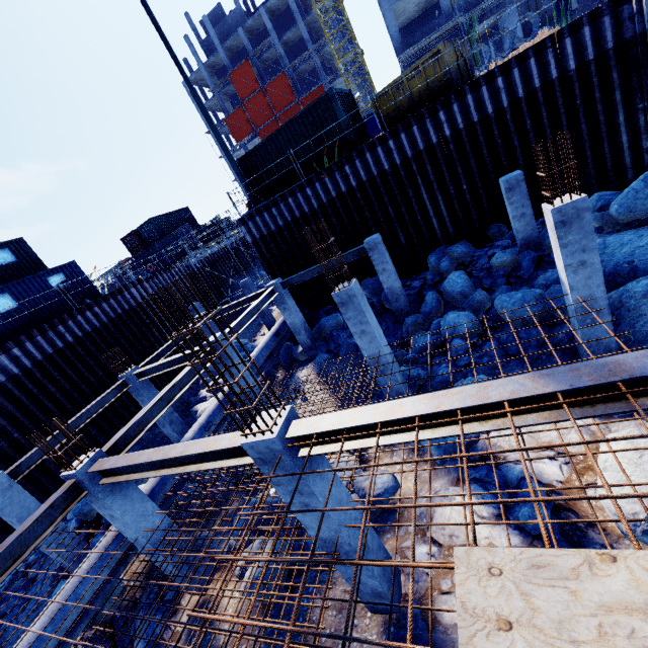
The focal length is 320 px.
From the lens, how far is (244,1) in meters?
50.3

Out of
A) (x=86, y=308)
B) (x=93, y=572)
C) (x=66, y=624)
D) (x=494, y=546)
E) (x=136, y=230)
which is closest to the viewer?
(x=494, y=546)

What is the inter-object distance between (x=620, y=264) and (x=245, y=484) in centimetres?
1297

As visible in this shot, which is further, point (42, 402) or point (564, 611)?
point (42, 402)

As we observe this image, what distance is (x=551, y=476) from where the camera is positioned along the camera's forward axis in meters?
5.65

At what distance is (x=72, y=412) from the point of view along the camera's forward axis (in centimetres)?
1480

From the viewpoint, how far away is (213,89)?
49.2 metres

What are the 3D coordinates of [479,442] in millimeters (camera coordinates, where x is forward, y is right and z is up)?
(7352, 3526, -2699)

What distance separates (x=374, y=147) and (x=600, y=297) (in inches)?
394

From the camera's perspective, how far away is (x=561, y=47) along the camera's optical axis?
413 inches

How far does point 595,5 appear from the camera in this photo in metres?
20.2

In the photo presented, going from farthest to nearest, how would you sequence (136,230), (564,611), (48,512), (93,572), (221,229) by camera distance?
(221,229) → (136,230) → (93,572) → (48,512) → (564,611)

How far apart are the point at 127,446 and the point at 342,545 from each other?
5.55 meters

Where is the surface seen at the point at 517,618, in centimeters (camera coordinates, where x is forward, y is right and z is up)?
(176, 105, -160)

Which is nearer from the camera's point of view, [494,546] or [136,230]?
[494,546]

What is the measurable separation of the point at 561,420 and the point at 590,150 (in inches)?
517

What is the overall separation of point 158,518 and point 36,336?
12.1 metres

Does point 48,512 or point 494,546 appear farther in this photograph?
point 48,512

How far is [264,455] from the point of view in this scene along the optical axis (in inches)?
172

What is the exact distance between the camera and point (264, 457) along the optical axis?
14.4 ft

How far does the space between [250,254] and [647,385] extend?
37822 millimetres

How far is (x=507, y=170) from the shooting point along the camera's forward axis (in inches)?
487

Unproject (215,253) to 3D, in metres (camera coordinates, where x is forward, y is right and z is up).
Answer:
(32.59, -10.95, 7.08)
